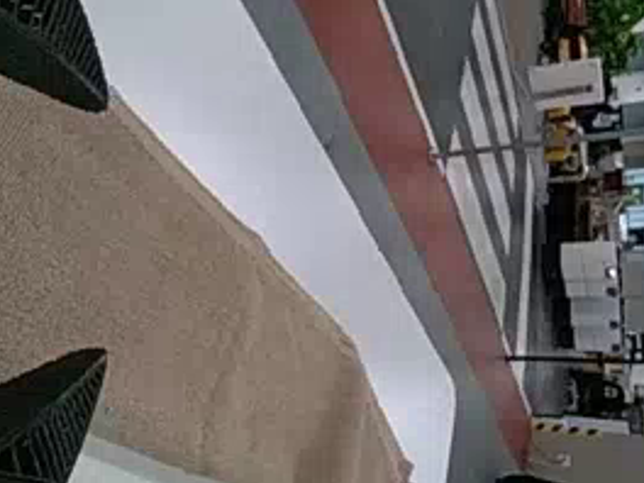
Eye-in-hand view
Give me the depth of the spot at pixel (623,23). [m] Roughly is fine. 9.0
What depth would a depth sensor at the camera report for the spot at pixel (450,76)? [m] Roughly is fine. 4.1
Please determine how far apart the spot at pixel (450,76) and the spot at pixel (125,345) are. [m] Roughly is fine. 4.2
Check the photo: how much farther is the spot at pixel (581,1) than the spot at pixel (308,264)? [m] Roughly is fine. 8.7
Which has the lower depth value, the spot at pixel (125,345) or the spot at pixel (491,289)? spot at pixel (125,345)
